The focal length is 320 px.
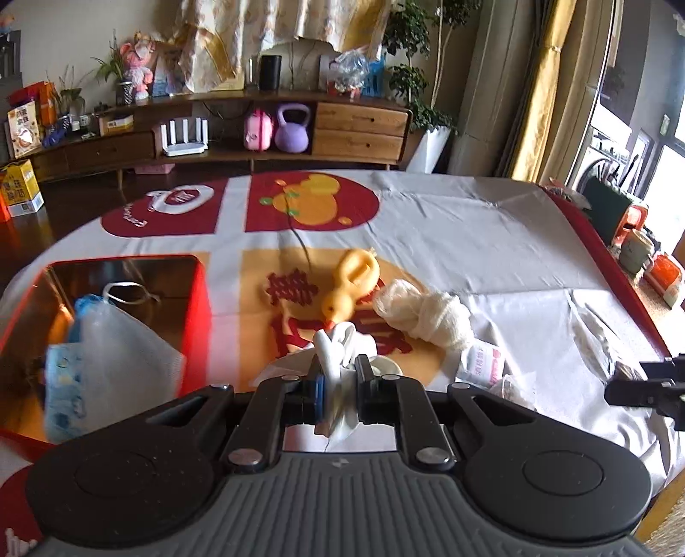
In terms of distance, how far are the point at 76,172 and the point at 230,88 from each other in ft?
3.302

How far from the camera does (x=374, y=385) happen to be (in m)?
0.101

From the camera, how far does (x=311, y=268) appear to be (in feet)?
1.197

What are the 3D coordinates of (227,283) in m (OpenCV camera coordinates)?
(-0.120, -0.003, 0.329)

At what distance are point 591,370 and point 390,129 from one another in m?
1.601

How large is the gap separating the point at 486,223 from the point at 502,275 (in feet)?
0.527

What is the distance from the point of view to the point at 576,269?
1.517 feet

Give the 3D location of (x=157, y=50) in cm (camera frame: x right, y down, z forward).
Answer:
(-101.9, -131.8, 121.0)

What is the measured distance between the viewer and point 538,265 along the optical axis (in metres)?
0.456

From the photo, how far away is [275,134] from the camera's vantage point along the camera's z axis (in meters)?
1.543

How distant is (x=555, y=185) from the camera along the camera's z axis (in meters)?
0.621

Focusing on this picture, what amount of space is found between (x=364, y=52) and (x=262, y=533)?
1.888 m

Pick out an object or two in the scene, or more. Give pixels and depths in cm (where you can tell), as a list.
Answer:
- white mesh bag (115, 364)
- crumpled off-white cloth (338, 355)
- yellow rubber chicken toy (349, 291): 30.9 cm

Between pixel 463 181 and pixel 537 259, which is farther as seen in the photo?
pixel 463 181

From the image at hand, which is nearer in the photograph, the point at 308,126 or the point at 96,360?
the point at 96,360

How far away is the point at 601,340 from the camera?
0.332 meters

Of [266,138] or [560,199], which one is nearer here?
[560,199]

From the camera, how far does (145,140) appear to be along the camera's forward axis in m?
1.318
